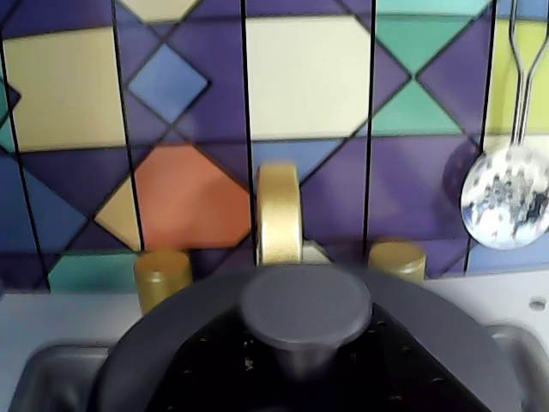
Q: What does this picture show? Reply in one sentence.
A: It shows a sink area with gold fixtures in front of a colorful patterned wall, with a dark gray rounded object in the foreground.
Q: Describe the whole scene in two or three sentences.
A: A wall with a colorful geometric pattern in purple, cream, orange, green and blue stands behind a light counter with a gold faucet and two gold knobs. A shiny metal utensil with a round head hangs on the right. A dark gray rounded object with a round gray knob-like part fills much of the foreground.
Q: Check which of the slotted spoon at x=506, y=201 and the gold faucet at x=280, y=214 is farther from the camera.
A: The slotted spoon.
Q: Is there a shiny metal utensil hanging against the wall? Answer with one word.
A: Yes
